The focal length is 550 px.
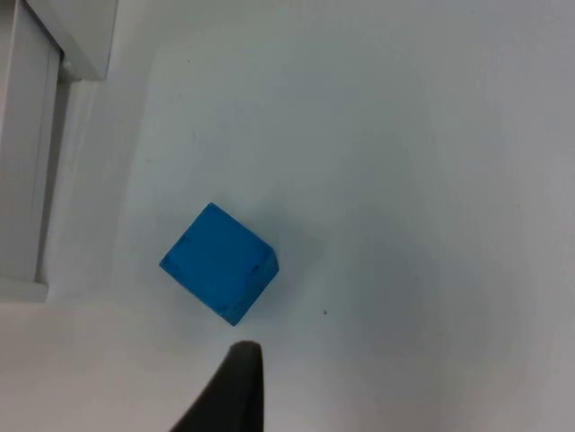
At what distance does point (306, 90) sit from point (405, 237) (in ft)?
0.447

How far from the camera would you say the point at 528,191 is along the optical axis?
0.379 m

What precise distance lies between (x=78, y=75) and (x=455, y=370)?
0.346 meters

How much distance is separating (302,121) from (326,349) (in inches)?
6.64

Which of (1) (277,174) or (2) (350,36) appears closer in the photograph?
(1) (277,174)

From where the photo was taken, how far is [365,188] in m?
0.388

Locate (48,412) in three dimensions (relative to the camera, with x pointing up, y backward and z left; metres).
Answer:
(-0.116, -0.354, 0.152)

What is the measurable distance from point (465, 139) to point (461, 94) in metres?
0.037

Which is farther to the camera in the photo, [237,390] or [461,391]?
[461,391]

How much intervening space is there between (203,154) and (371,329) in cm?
17.6

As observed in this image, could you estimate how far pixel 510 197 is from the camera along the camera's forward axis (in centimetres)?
37.8

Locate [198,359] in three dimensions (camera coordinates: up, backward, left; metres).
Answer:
(-0.083, -0.358, 0.058)

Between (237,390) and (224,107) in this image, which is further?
(224,107)

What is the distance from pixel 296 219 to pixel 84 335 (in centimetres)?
16.3

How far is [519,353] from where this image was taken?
0.345 m

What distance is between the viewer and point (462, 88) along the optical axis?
0.408 metres

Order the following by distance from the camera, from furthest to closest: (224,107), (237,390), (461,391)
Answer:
1. (224,107)
2. (461,391)
3. (237,390)

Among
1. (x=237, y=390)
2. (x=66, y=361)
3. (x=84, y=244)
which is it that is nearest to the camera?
(x=237, y=390)

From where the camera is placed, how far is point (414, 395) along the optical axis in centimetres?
34.2

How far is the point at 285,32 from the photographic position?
0.436 m

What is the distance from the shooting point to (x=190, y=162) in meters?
0.405

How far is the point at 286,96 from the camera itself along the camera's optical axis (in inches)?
16.42

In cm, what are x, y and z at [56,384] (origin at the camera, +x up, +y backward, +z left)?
(-9.9, -35.9, 15.0)
